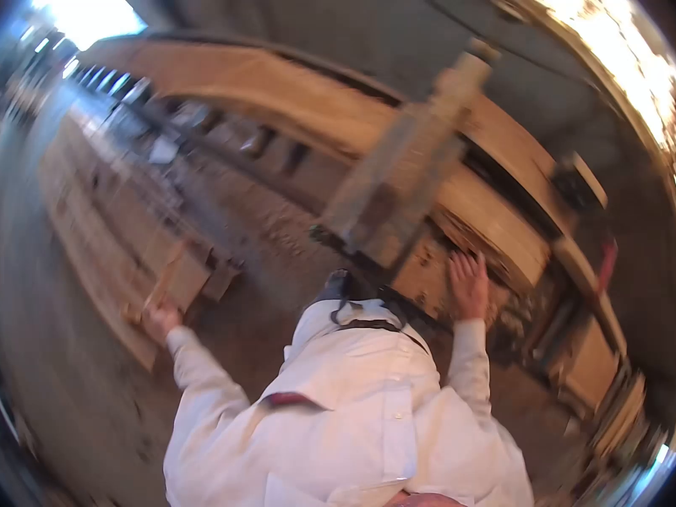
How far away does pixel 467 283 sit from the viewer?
542 mm

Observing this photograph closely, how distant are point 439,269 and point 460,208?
161mm

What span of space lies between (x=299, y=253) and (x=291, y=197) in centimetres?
88.9

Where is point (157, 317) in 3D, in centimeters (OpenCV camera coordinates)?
(-52.2, 18.0, 60.0)

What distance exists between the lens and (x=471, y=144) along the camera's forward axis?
564 mm

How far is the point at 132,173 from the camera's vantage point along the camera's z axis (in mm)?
1276

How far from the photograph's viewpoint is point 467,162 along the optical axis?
56.0 centimetres

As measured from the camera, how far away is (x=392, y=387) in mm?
272

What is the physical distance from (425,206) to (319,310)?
36.2cm

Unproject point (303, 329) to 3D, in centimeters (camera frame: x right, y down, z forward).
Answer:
(-8.5, 18.7, 61.2)

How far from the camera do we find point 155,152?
1.563 metres

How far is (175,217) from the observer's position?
129.2 cm

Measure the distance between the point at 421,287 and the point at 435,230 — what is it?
14.7 centimetres

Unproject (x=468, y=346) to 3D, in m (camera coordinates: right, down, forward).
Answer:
(0.275, 0.191, 0.469)

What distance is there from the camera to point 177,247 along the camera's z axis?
3.906 ft

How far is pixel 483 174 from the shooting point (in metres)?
0.571
